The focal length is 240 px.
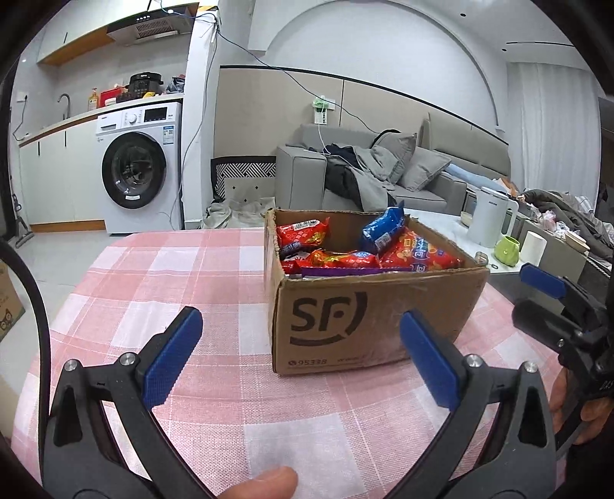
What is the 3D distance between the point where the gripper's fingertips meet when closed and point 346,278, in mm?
55

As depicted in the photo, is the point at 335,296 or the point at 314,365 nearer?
the point at 335,296

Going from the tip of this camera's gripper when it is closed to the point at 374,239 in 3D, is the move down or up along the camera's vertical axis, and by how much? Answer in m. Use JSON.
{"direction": "up", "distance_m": 0.038}

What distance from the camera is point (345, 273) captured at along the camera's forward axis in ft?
0.657

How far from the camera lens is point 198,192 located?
149.1cm

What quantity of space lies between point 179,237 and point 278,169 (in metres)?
1.613

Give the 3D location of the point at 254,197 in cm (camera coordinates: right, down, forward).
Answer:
(-44.1, -42.5, 222.0)

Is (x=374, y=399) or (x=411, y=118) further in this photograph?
(x=411, y=118)

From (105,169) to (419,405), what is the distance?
1.912 metres

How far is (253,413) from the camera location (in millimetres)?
182

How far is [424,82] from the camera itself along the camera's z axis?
203.5 cm

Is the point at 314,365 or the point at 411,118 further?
the point at 411,118

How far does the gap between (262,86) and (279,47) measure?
1.514ft

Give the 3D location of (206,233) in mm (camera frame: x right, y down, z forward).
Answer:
(-208, -19, 497)

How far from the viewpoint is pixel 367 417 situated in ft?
0.572

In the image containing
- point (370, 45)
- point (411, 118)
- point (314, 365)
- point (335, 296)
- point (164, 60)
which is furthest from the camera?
point (411, 118)

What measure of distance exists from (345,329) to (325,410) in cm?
9.2

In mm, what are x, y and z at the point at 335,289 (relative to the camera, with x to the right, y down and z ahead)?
(26, 35, 172)

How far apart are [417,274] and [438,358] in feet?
0.406

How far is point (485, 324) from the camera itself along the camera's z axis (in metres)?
0.279

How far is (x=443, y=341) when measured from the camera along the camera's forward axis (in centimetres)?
7.6

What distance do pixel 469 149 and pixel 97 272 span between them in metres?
3.667

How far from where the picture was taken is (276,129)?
6.553ft

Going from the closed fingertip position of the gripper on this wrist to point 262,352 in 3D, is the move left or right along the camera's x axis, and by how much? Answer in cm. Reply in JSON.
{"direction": "left", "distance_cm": 4.4}

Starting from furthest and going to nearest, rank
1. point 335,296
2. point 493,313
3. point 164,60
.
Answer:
1. point 164,60
2. point 493,313
3. point 335,296

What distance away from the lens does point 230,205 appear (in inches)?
81.21

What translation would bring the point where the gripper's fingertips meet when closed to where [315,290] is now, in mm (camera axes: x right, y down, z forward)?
(11, 0, 39)
